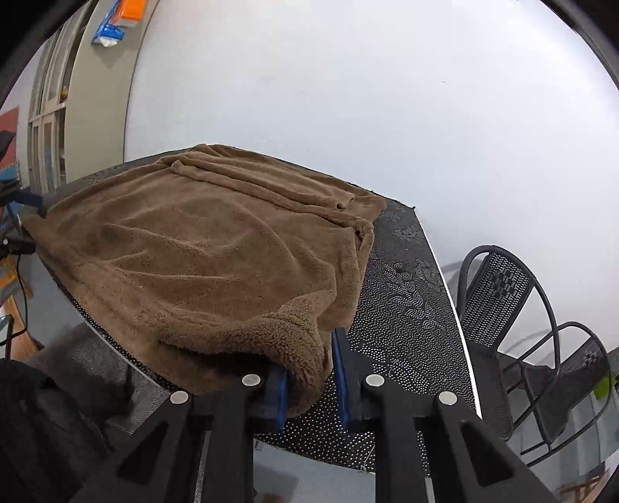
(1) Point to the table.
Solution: [402, 293]
